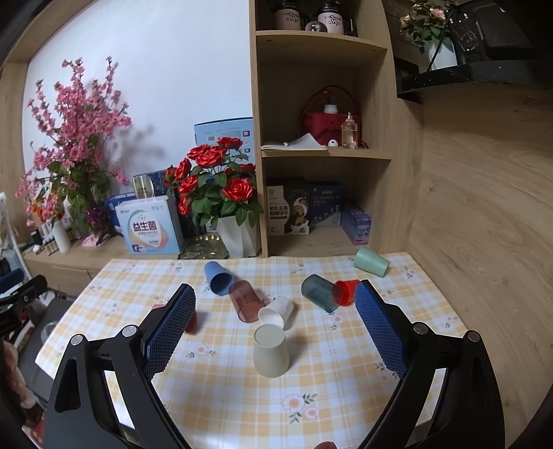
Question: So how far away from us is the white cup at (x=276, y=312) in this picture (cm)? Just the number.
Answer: 43.7

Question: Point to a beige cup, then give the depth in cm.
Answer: (x=270, y=352), 31.0 cm

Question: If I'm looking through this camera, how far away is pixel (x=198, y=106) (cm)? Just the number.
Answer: 83.0

